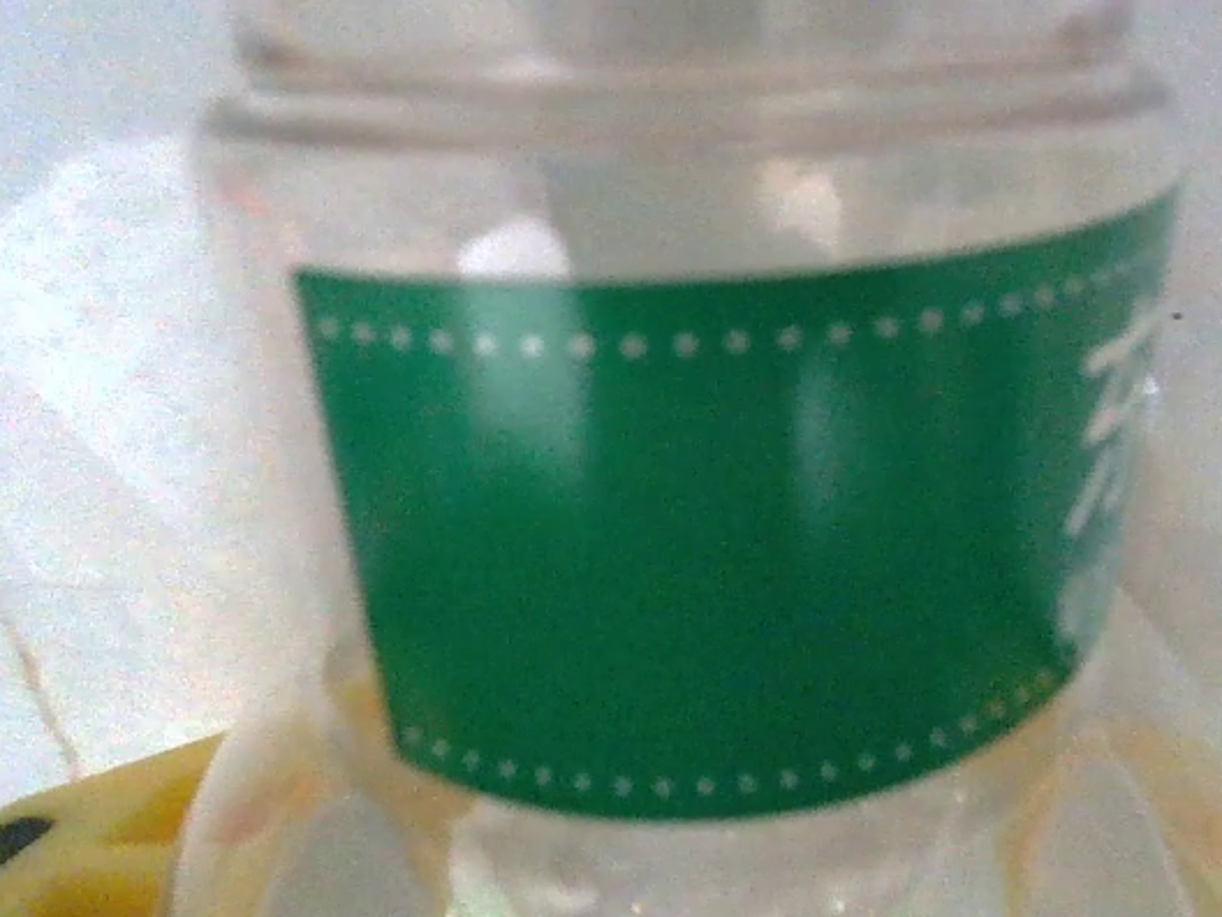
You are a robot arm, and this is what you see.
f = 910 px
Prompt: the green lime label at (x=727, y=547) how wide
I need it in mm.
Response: roughly 72 millimetres

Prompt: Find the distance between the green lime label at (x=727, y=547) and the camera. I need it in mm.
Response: roughly 79 millimetres

